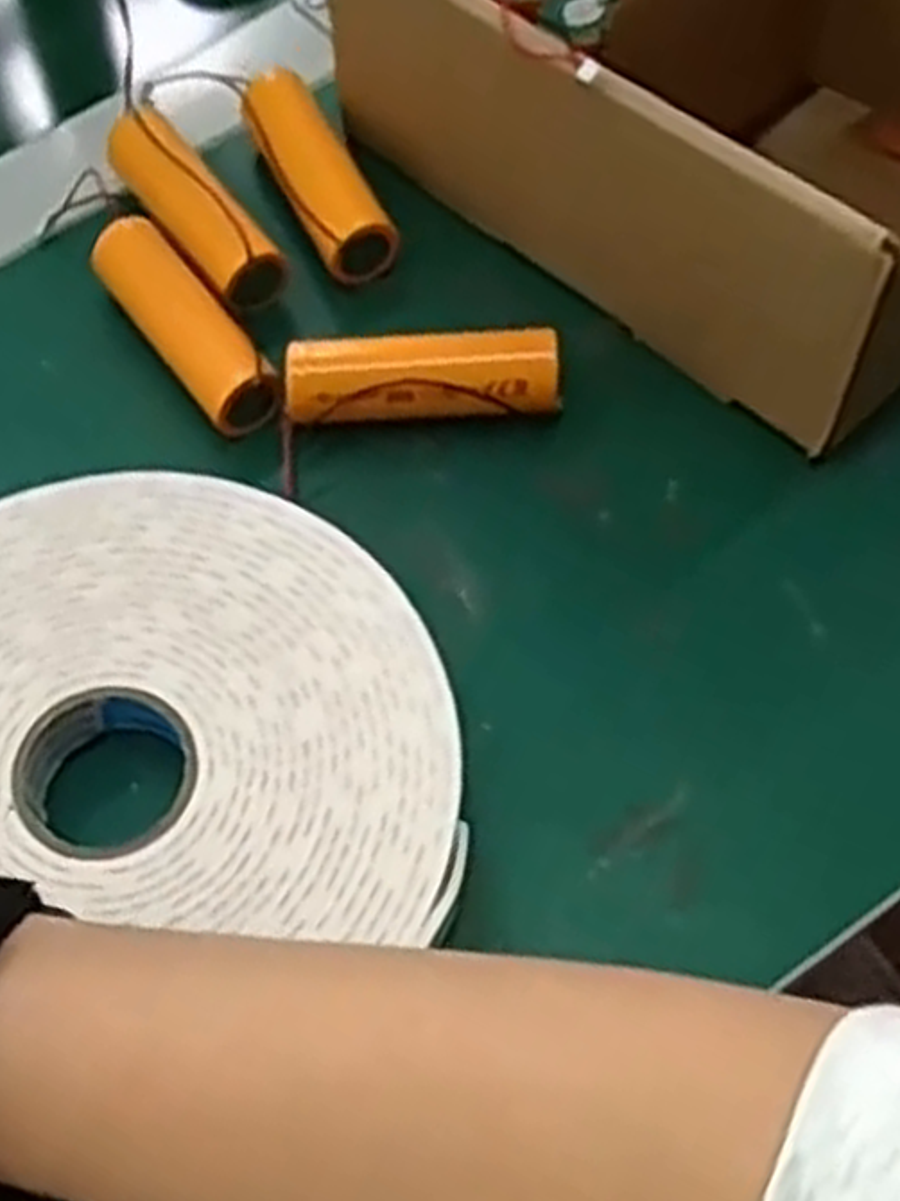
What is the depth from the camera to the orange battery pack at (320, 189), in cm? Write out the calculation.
Edge pixels: (258, 73), (376, 279)
Physical size across the view ≈ 7.0 cm
Size in the image = √((376 - 258)² + (279 - 73)²) = 237 px
Focal length ≈ 1400 px
Distance = focal length × physical size / size in the image = 1400 × 7.0 / 237 = 41.4 cm
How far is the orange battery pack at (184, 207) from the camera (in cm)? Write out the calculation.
Edge pixels: (115, 119), (271, 300)
Physical size across the view ≈ 6.9 cm
Size in the image = √((271 - 115)² + (300 - 119)²) = 239 px
Distance = focal length × physical size / size in the image = 1400 × 6.9 / 239 = 40.4 cm
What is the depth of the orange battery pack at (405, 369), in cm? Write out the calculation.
Edge pixels: (283, 383), (560, 369)
Physical size across the view ≈ 7.4 cm
Size in the image = √((560 - 283)² + (383 - 369)²) = 277 px
Distance = focal length × physical size / size in the image = 1400 × 7.4 / 277 = 37.4 cm
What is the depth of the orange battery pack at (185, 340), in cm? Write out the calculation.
Edge pixels: (108, 223), (265, 424)
Physical size across the view ≈ 7.1 cm
Size in the image = √((265 - 108)² + (424 - 223)²) = 255 px
Distance = focal length × physical size / size in the image = 1400 × 7.1 / 255 = 39.0 cm
